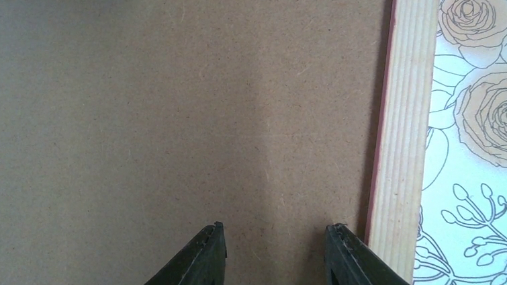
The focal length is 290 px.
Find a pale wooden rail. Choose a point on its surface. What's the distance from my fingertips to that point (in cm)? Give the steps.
Where the fingertips would meet: pixel (274, 241), depth ~ 9.5 cm
Pale wooden rail: pixel (399, 156), depth ~ 10.8 cm
Forward = object depth - fingertip depth = 10.8 - 9.5 = 1.3 cm
Right of the fingertips ~ 4.7 cm
Down from the fingertips ~ -2.7 cm
Total distance = sqrt(forward**2 + right**2 + down**2) = sqrt(1.3**2 + 4.7**2 + (-2.7)**2) = 5.6 cm
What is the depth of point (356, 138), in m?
0.111
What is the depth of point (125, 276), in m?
0.119
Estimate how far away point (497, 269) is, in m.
0.098
